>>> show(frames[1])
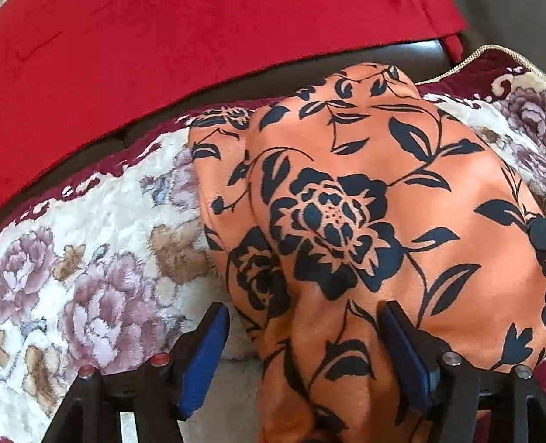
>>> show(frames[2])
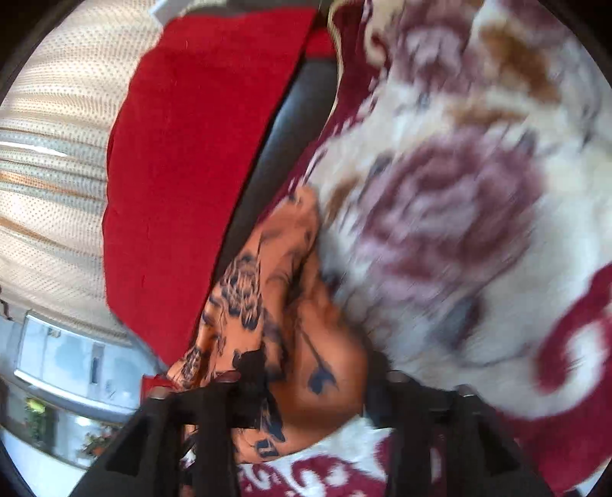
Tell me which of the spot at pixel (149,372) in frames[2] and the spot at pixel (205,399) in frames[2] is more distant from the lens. spot at pixel (149,372) in frames[2]
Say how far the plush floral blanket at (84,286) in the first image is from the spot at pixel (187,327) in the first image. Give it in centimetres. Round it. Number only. 11
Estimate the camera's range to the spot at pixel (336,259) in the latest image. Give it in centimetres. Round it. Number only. 20
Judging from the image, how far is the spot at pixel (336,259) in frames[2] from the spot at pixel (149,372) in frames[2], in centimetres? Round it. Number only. 164
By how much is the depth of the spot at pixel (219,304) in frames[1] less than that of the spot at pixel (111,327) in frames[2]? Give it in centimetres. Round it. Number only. 103
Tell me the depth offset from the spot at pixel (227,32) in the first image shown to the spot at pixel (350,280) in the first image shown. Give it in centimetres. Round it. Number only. -20
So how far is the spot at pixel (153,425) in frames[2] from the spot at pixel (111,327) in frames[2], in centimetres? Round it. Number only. 173
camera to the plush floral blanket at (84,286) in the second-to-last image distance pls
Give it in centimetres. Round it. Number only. 17
